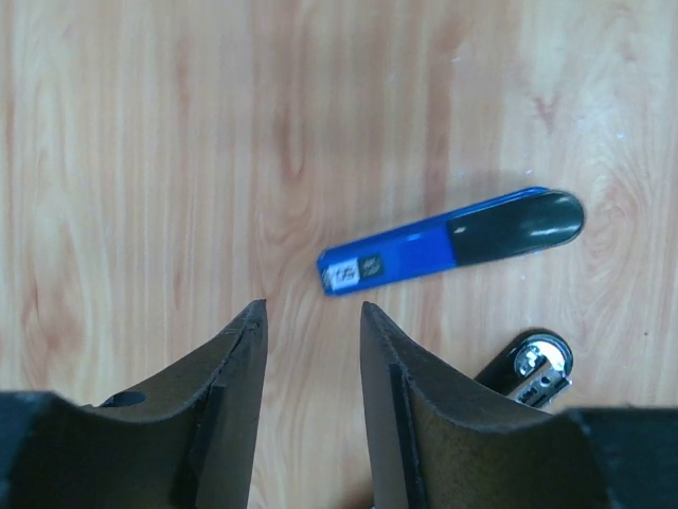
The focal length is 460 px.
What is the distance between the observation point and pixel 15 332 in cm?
35.0

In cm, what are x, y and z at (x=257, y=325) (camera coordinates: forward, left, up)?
(12.0, 2.2, -1.9)

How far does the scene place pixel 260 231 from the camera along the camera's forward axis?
314 mm

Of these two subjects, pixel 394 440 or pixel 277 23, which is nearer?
pixel 394 440

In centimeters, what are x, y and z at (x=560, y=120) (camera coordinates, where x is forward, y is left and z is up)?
(28.1, -13.3, 8.1)

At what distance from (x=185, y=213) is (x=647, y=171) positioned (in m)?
0.294

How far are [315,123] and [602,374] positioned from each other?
0.789 feet

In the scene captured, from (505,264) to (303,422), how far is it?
0.567ft

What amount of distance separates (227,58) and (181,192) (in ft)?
0.318

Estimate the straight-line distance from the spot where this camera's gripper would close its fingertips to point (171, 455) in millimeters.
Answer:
101

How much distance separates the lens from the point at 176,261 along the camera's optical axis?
0.325 metres

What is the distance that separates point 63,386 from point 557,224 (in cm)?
36.4

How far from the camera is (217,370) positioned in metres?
0.088

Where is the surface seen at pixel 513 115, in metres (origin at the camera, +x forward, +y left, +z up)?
(0.285, -0.106, 0.085)

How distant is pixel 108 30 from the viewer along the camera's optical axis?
32.1 centimetres

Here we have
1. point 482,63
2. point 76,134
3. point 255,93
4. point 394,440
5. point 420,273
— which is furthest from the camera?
point 76,134

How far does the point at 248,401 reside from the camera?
10.1 centimetres

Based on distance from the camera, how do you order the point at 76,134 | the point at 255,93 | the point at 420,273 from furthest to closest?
the point at 76,134 → the point at 255,93 → the point at 420,273

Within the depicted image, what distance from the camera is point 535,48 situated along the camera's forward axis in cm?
28.0

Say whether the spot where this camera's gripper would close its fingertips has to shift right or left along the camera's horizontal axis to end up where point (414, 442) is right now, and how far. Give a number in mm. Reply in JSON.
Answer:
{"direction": "right", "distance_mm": 20}

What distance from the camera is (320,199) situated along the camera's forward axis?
0.306 m

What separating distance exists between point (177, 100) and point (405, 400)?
300 millimetres

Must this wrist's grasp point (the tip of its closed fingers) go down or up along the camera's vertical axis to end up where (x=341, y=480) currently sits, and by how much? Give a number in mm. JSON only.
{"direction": "down", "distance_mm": 139}

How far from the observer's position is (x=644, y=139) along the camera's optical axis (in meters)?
0.275

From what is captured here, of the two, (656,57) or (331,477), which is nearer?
(656,57)

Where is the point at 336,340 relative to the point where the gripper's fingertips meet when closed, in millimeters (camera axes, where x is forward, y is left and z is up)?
(162, -6, -40)

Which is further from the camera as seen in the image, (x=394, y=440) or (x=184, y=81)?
(x=184, y=81)
